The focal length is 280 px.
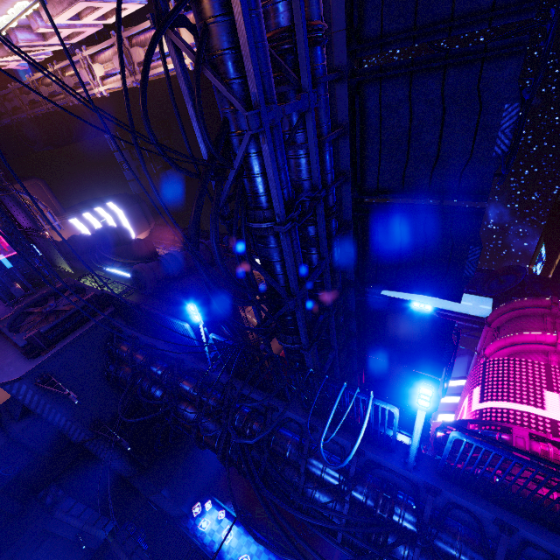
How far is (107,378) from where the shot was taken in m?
15.8

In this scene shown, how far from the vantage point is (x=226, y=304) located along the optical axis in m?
28.3

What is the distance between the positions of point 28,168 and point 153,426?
78.4 meters

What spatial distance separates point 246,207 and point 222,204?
2.13 ft

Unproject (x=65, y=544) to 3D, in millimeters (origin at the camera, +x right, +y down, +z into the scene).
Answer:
(-12275, 15125, 16000)

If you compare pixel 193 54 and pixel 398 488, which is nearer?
pixel 193 54

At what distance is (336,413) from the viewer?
341 inches

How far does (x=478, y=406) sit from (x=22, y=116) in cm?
5348

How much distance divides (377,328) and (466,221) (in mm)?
6965

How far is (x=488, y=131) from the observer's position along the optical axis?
788cm

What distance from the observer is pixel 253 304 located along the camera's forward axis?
8.62m

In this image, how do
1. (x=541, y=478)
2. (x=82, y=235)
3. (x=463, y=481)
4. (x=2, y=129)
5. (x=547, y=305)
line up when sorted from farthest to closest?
(x=2, y=129) > (x=82, y=235) > (x=547, y=305) > (x=541, y=478) > (x=463, y=481)

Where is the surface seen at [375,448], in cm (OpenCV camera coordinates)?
(276, 485, 805)

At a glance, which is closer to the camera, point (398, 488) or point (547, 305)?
point (398, 488)

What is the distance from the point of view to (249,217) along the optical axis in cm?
781

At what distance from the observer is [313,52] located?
291 inches

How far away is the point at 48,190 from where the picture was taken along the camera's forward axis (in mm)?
53156

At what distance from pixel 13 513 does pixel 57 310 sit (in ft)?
35.4

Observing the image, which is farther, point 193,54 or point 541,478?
point 541,478

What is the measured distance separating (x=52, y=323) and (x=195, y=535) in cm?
2132

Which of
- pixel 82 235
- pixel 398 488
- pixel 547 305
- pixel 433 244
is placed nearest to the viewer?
pixel 398 488

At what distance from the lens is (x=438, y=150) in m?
8.82

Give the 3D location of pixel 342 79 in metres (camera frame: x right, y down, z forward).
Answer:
(1.89, -6.06, 8.45)
